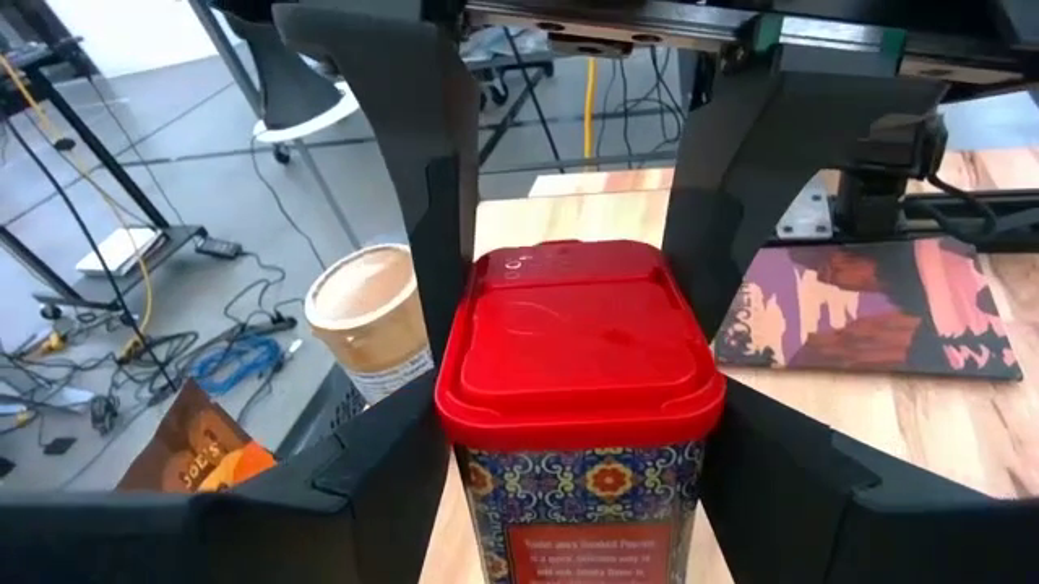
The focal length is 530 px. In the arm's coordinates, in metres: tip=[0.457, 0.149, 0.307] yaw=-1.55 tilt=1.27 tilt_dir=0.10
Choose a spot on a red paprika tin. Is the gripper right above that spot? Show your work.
Red paprika tin: pixel (582, 382)
Where the gripper would land: (572, 389)
Gap right in the picture ≈ 0.005 m
Gap up in the picture ≈ -0.019 m
Picture right, in the arm's axes = (cos(yaw), sin(yaw)) = (cos(-1.55), sin(-1.55)) = (0.021, -1.000)
Picture up, in the arm's axes = (-sin(yaw), cos(yaw)) = (1.000, 0.021)
Move = gap right · picture right + gap up · picture up = 0.005 · (0.021, -1.000) + (-0.019) · (1.000, 0.021) = (-0.019, -0.005) m
Goal = tip + move = (0.457, 0.149) + (-0.019, -0.005) = (0.438, 0.144) m
Distance to move = √((-0.019)² + (-0.005)²) = 0.01965 m
Lined up (within 0.02 m)? 0.01965 < 0.02, so yes
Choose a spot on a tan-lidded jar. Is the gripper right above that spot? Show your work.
Tan-lidded jar: pixel (362, 307)
Where the gripper would land: (572, 389)
Gap right in the picture ≈ -0.095 m
Gap up in the picture ≈ 0.105 m
Picture right, in the arm's axes = (cos(yaw), sin(yaw)) = (cos(-1.55), sin(-1.55)) = (0.021, -1.000)
Picture up, in the arm's axes = (-sin(yaw), cos(yaw)) = (1.000, 0.021)
Move = gap right · picture right + gap up · picture up = -0.095 · (0.021, -1.000) + 0.105 · (1.000, 0.021) = (0.103, 0.097) m
Goal = tip + move = (0.457, 0.149) + (0.103, 0.097) = (0.560, 0.246) m
Distance to move = √(0.103² + 0.097²) = 0.141 m
Lined up (within 0.02 m)? 0.141 ≥ 0.02, so no
